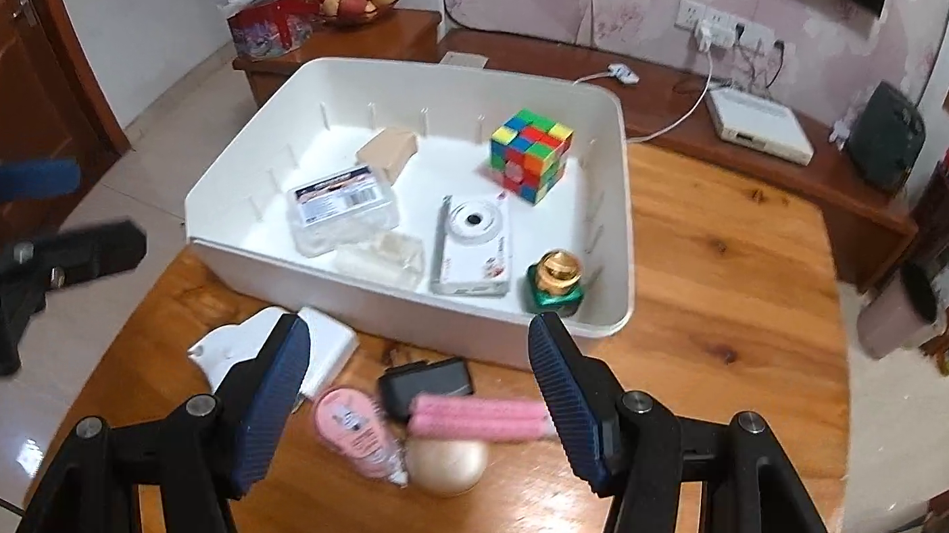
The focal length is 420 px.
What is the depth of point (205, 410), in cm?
6.9
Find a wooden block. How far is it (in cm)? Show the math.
Pixel: (389, 150)
Edges: (373, 138), (407, 162)
Span in pixels = √((407 - 373)² + (162 - 138)²) = 42 px
Physical span ≈ 4.2 cm
Depth = focal length × physical span / span in pixels = 420 × 4.2 / 42 = 42.0 cm
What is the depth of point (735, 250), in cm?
31.7
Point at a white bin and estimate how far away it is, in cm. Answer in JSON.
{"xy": [333, 105], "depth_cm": 44.4}
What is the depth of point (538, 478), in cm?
21.7
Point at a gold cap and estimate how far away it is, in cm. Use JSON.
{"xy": [558, 269], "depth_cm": 26.8}
